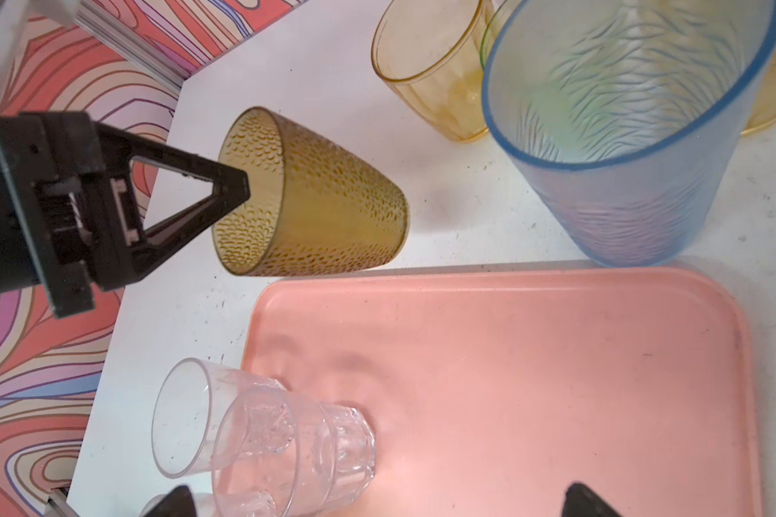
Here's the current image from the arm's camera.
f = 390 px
> Nudge the dimpled olive-brown tumbler @ (323,216) a little rightward in the picture: are the ribbed blue-grey plastic tumbler @ (634,49) and the dimpled olive-brown tumbler @ (323,216) then further apart or closer together?
closer together
> After swapping the positions of the ribbed blue-grey plastic tumbler @ (634,49) and the dimpled olive-brown tumbler @ (323,216) in an editor, which side of the dimpled olive-brown tumbler @ (323,216) is the ribbed blue-grey plastic tumbler @ (634,49) on, left or right?
left
> If this image loads line by line from the top down, which of the dimpled olive-brown tumbler @ (323,216) or the ribbed blue-grey plastic tumbler @ (634,49) appears on screen first?
the ribbed blue-grey plastic tumbler
